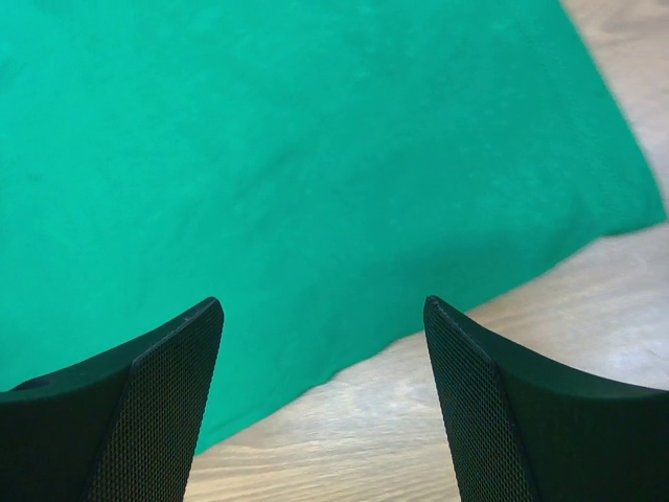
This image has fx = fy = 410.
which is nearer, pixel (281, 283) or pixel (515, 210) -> pixel (515, 210)
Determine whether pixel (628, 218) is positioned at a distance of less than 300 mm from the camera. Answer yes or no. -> yes
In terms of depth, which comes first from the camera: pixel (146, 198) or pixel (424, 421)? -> pixel (424, 421)
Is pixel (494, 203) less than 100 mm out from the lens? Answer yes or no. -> no
